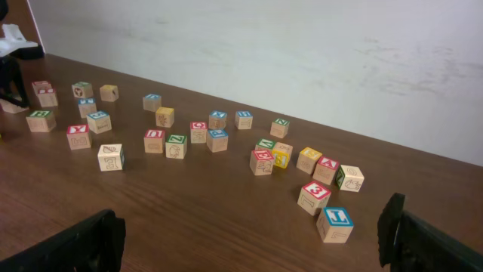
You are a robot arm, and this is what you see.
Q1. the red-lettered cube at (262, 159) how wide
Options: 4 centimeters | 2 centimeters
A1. 4 centimeters

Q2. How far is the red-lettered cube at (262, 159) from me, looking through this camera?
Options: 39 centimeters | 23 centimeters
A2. 39 centimeters

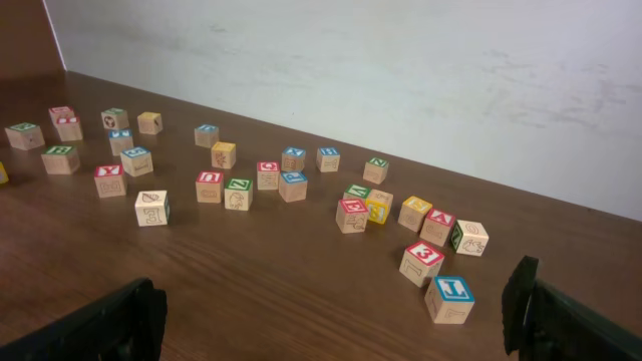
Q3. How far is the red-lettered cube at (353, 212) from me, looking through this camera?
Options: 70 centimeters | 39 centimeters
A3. 39 centimeters

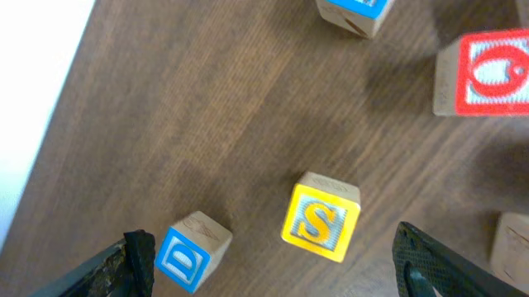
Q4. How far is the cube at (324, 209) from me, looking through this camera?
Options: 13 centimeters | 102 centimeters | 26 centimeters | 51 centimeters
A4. 13 centimeters

